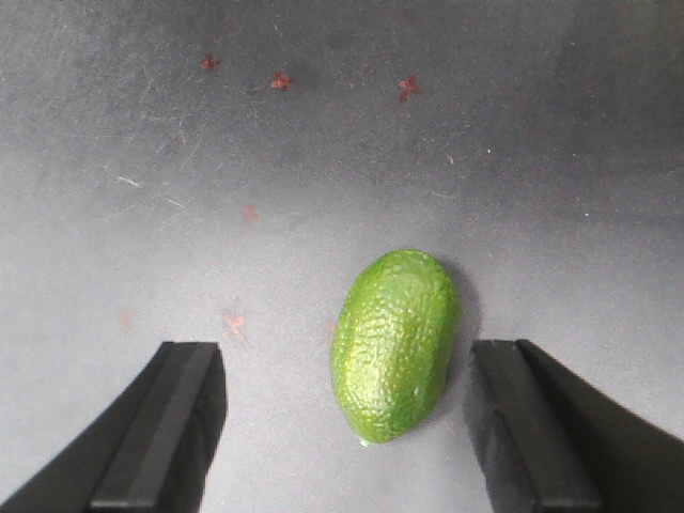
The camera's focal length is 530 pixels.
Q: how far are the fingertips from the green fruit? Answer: approximately 3.7 inches
